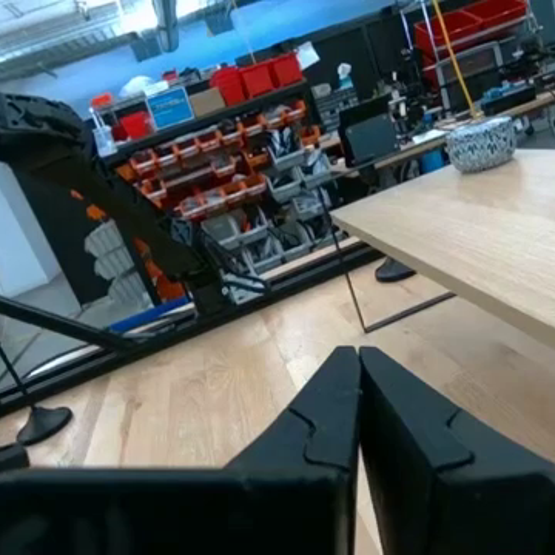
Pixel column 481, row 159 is 0.158 m above the tabletop.
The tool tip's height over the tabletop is 0.203 m.
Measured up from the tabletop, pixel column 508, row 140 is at 0.167 m.
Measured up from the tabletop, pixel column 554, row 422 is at 0.000 m.
